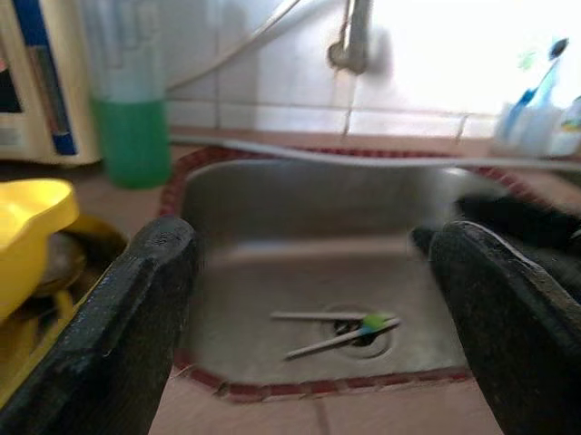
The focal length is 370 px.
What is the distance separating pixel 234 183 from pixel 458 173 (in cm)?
29.6

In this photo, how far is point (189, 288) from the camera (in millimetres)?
88

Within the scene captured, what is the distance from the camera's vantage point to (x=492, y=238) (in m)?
0.083

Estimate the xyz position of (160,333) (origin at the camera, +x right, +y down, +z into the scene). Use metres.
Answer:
(-0.026, 0.023, 0.072)

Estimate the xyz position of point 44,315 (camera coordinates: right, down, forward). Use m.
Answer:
(-0.126, 0.050, 0.184)

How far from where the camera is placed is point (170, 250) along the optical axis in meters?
0.079

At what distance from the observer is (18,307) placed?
184mm

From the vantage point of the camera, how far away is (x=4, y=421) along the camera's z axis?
0.047 m

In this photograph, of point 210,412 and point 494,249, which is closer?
point 494,249

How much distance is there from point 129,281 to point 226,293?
0.388 metres

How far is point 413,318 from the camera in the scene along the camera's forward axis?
44.8cm

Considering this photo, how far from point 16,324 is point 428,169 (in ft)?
1.504

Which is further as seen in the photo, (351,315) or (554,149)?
(554,149)

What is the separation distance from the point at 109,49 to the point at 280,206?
10.50 inches

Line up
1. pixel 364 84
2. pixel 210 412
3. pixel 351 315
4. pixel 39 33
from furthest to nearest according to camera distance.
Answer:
1. pixel 364 84
2. pixel 351 315
3. pixel 39 33
4. pixel 210 412

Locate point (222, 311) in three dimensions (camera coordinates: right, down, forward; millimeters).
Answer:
(-79, 109, 417)

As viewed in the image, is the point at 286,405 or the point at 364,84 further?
the point at 364,84

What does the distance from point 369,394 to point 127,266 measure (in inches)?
5.91

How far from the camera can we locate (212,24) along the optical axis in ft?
1.426

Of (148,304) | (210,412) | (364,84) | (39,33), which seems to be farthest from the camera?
(364,84)

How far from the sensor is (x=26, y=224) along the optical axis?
0.180 metres

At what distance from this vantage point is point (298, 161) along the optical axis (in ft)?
1.489

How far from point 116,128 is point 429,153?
0.395 m
